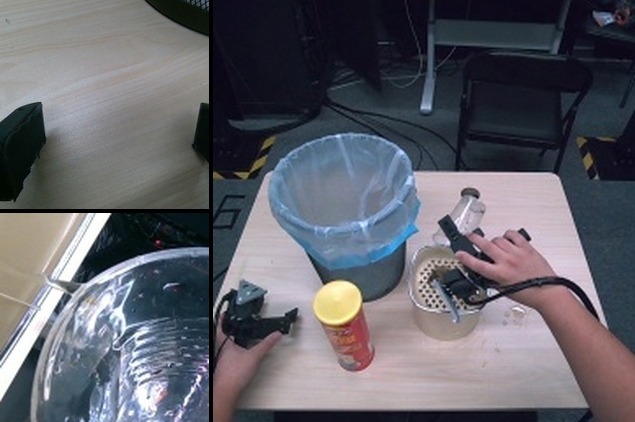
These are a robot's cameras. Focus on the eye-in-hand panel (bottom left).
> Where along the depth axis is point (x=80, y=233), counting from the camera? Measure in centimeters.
About 11.9 cm from the camera.
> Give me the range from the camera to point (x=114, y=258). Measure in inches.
Close to 76.4 in.
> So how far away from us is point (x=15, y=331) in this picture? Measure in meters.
Close to 0.113 m.
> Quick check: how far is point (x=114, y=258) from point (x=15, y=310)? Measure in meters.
1.855 m
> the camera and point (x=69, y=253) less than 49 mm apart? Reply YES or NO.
NO
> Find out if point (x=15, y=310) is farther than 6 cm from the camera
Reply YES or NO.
YES
